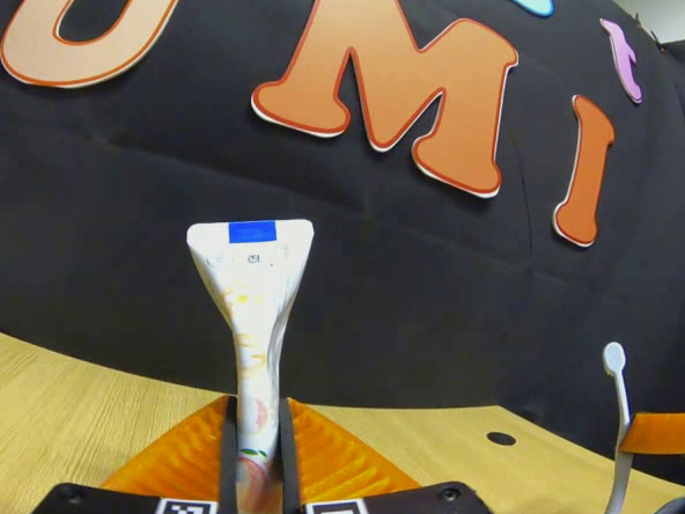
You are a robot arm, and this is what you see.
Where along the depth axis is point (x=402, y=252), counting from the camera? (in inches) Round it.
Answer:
23
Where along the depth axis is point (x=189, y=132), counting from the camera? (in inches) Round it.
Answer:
18
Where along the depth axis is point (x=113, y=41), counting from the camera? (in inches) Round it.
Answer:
15
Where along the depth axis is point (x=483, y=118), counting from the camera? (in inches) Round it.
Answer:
23
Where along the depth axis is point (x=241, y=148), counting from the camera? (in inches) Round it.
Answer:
19
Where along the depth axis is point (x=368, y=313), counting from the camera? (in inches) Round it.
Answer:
22
